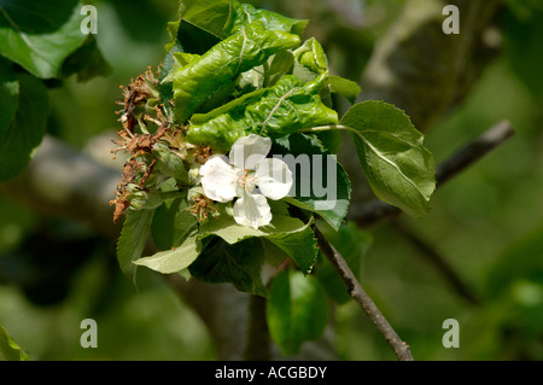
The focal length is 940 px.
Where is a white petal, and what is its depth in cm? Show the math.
Position in the image: (219, 179)
Opposite edges: (211, 157), (225, 200)
Apparent size = sqrt((225 - 211)^2 + (200 - 157)^2) = 45 px
Physical size ≈ 1.8 cm
Distance = focal length * physical size / apparent size = 940 * 1.8 / 45 = 37.6 cm
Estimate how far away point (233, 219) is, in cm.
37.3
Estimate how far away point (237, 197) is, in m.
0.372
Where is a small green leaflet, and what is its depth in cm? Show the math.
Position in the image: (273, 232)
Opposite edges: (204, 222), (315, 244)
Apparent size = sqrt((315 - 204)^2 + (244 - 222)^2) = 113 px
Physical size ≈ 4.4 cm
Distance = focal length * physical size / apparent size = 940 * 4.4 / 113 = 36.6 cm
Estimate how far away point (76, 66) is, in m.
0.507
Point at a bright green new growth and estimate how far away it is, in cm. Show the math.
Position in the image: (226, 65)
Opposite edges: (174, 99), (281, 31)
Apparent size = sqrt((281 - 174)^2 + (99 - 31)^2) = 127 px
Physical size ≈ 5.0 cm
Distance = focal length * physical size / apparent size = 940 * 5.0 / 127 = 37.0 cm
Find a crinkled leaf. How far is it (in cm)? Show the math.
Position in the image: (267, 115)
Opposite edges: (187, 138), (320, 99)
Apparent size = sqrt((320 - 187)^2 + (138 - 99)^2) = 139 px
Physical size ≈ 5.4 cm
Distance = focal length * physical size / apparent size = 940 * 5.4 / 139 = 36.5 cm
